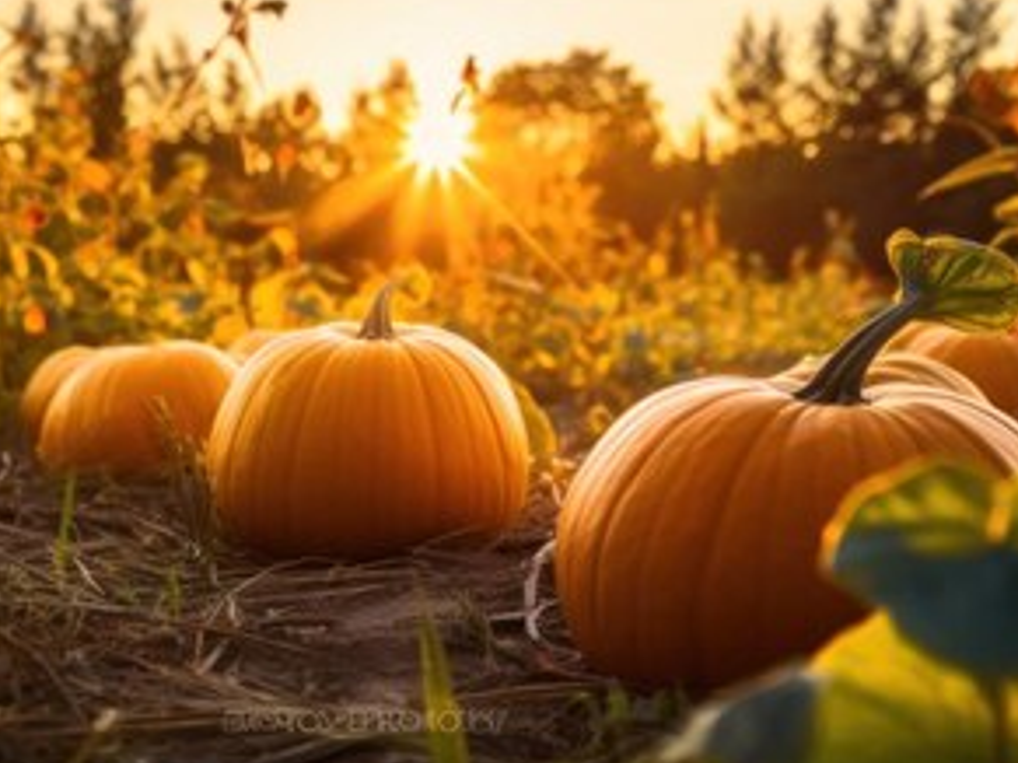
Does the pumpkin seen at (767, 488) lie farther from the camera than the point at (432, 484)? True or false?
false
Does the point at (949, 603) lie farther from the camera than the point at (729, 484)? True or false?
false
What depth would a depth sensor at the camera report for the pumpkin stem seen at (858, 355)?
approx. 1.3m
